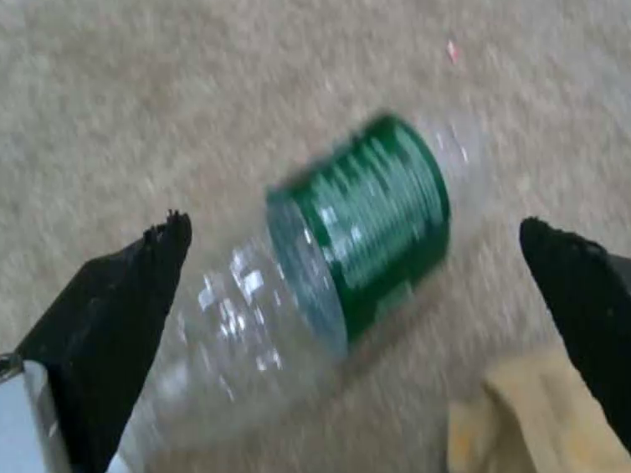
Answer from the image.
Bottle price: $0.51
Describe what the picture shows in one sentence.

A clear plastic bottle with a green label lies on a speckled beige-grey surface between two black gripper fingers, with a tan, crumpled-looking item at the lower right.

Need depth of the surface at (397, 42) from the camera.

28.1 cm.

the depth at the yellow-brown wrapper at (534, 421)?

17.5 cm.

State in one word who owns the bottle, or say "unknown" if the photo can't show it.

Unknown

From where this photo was taken, how far away is the green-labelled bottle at (357, 238)?

15.1 cm.

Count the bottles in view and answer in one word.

One

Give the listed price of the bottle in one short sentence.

The listed price of the bottle is $0.51.

